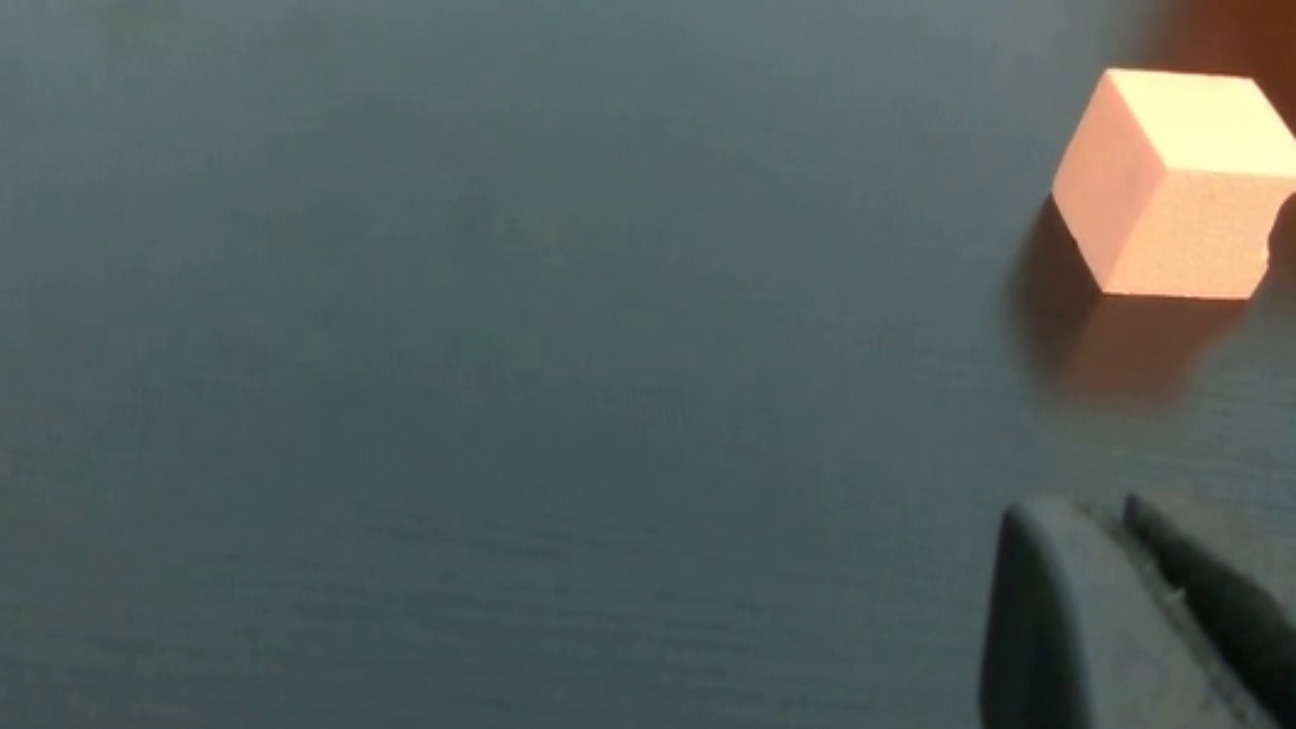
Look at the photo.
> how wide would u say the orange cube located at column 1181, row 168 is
about 5 cm
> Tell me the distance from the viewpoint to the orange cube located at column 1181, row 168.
about 31 cm
